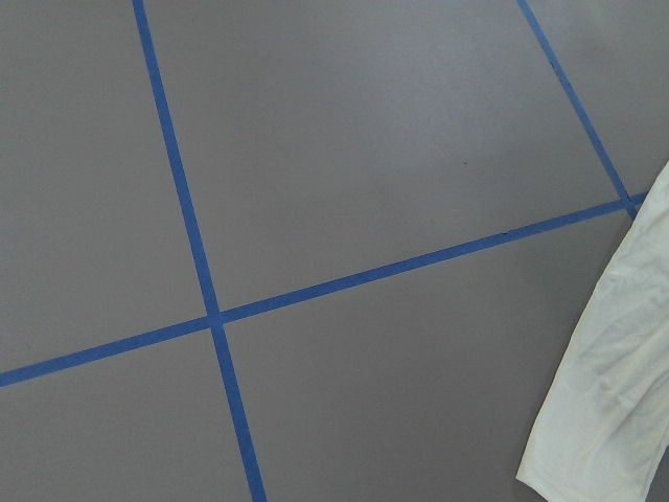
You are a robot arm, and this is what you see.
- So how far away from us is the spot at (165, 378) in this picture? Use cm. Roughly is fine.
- Close to 37 cm.
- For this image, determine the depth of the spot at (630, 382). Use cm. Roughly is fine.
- I'd estimate 41 cm.
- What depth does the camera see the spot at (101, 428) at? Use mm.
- 352 mm or so.
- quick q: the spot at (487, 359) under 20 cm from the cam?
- No
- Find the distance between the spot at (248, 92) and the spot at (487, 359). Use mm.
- They're about 320 mm apart.
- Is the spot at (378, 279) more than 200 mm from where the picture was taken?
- Yes
